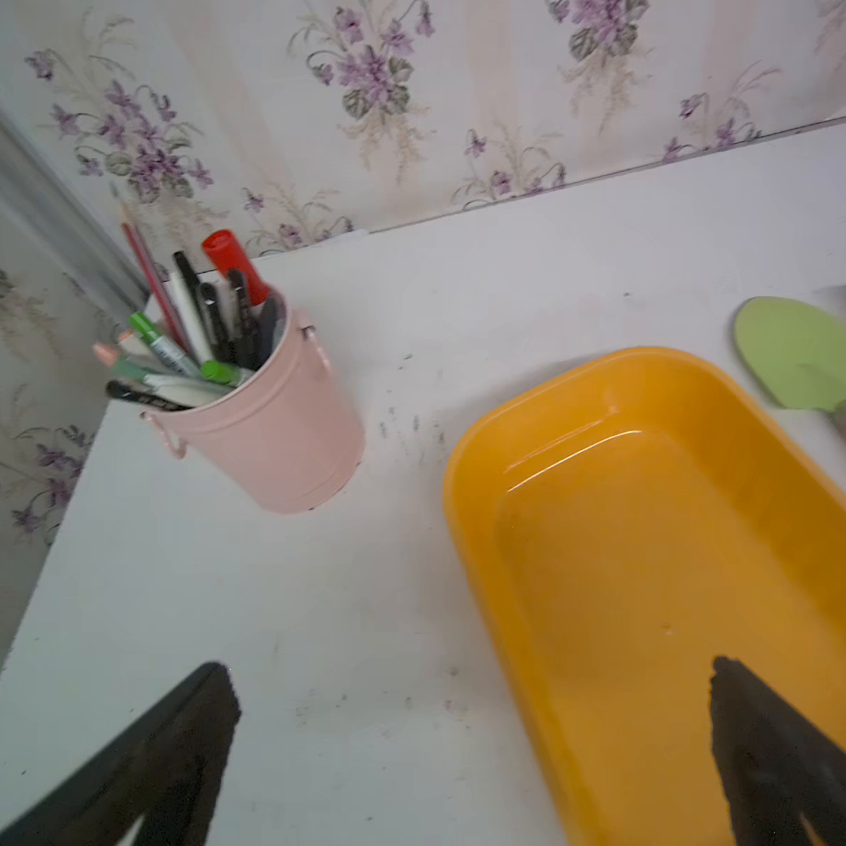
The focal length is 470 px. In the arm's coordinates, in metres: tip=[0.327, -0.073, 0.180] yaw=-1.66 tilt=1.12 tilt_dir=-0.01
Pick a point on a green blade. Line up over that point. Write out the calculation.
Green blade: at (805, 357)
Going straight down, the gripper lands at: (526, 739)
Error right in the picture ≈ 0.196 m
Error up in the picture ≈ 0.203 m
Picture right, in the arm's axes = (cos(yaw), sin(yaw)) = (cos(-1.66), sin(-1.66)) = (-0.089, -0.996)
Picture up, in the arm's axes = (-sin(yaw), cos(yaw)) = (0.996, -0.089)
Move = error right * picture right + error up * picture up = 0.196 * (-0.089, -0.996) + 0.203 * (0.996, -0.089) = (0.185, -0.213) m
New position = tip + move = (0.327, -0.073) + (0.185, -0.213) = (0.512, -0.286) m
Distance to move = sqrt(0.185^2 + (-0.213)^2) = 0.282 m
Lined up before the move (within 0.02 m)? 0.282 >= 0.02, so no
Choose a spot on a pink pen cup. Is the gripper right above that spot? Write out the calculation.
Pink pen cup: at (278, 433)
Going straight down, the gripper lands at: (526, 739)
Error right in the picture ≈ -0.133 m
Error up in the picture ≈ 0.140 m
Picture right, in the arm's axes = (cos(yaw), sin(yaw)) = (cos(-1.66), sin(-1.66)) = (-0.089, -0.996)
Picture up, in the arm's axes = (-sin(yaw), cos(yaw)) = (0.996, -0.089)
Move = error right * picture right + error up * picture up = -0.133 * (-0.089, -0.996) + 0.140 * (0.996, -0.089) = (0.151, 0.120) m
New position = tip + move = (0.327, -0.073) + (0.151, 0.120) = (0.478, 0.047) m
Distance to move = sqrt(0.151^2 + 0.120^2) = 0.193 m
Lined up (within 0.02 m)? 0.193 >= 0.02, so no
